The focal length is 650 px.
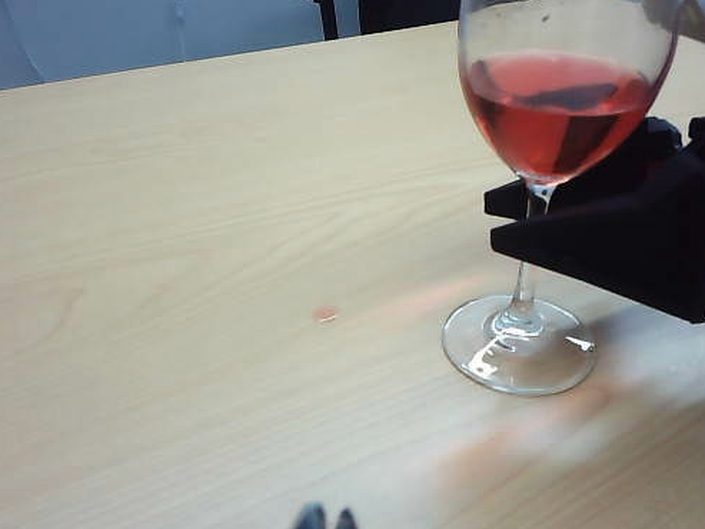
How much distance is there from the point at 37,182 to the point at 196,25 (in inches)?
57.04

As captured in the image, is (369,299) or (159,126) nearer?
(369,299)

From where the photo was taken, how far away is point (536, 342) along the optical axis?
318mm

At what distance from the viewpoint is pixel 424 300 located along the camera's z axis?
349 mm

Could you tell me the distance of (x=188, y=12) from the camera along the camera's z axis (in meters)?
1.76

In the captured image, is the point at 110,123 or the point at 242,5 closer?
the point at 110,123

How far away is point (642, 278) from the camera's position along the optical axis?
0.24m

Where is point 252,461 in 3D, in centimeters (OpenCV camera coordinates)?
(-4.0, 7.9, 26.4)

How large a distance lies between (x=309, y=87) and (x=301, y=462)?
44.6 cm

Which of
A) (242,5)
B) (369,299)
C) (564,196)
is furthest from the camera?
(242,5)

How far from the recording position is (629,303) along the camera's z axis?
341 millimetres

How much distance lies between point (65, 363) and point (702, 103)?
1.838 feet

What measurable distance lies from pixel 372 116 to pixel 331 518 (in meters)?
0.40

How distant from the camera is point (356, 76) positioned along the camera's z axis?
654mm

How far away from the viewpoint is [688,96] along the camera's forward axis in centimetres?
59.4

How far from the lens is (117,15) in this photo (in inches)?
66.71

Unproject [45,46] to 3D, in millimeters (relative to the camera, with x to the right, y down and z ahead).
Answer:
(-751, -535, 1658)

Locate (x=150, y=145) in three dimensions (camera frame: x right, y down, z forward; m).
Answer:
(-0.158, -0.094, 0.524)

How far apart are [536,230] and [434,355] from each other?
0.09 meters

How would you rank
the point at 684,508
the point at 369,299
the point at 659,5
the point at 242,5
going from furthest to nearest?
the point at 242,5
the point at 369,299
the point at 684,508
the point at 659,5

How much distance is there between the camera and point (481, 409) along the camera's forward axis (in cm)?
28.3

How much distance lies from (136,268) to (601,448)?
26.7cm

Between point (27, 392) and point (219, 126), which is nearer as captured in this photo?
point (27, 392)
